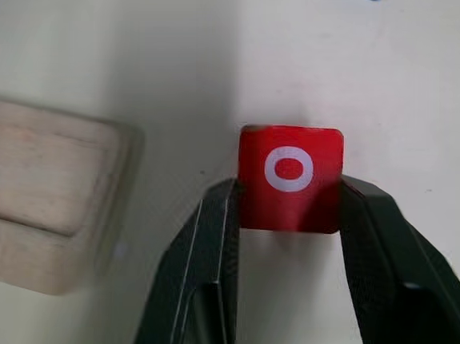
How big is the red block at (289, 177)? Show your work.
Actual span ≈ 3.1 cm
Endpoints: (287, 230), (292, 126)
Span in pixels = √((292 - 287)² + (230 - 126)²) = 104 px
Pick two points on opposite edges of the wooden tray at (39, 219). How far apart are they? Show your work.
Actual span ≈ 7.2 cm
Endpoints: (26, 287), (61, 114)
Span in pixels = √((61 - 26)² + (287 - 114)²) = 177 px
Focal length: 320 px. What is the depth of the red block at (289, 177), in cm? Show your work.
Depth = focal length · actual span / span in pixels = 320 · 3.1 / 104 = 9.5 cm
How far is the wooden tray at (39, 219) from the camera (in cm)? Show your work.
Depth = focal length · actual span / span in pixels = 320 · 7.2 / 177 = 13.0 cm
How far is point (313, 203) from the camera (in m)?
0.093
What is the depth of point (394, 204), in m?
0.072
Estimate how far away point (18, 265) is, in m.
0.124
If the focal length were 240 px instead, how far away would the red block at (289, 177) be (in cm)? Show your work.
Depth = focal length · actual span / span in pixels = 240 · 3.1 / 104 = 7.2 cm
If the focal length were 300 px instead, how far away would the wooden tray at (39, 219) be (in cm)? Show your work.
Depth = focal length · actual span / span in pixels = 300 · 7.2 / 177 = 12.2 cm
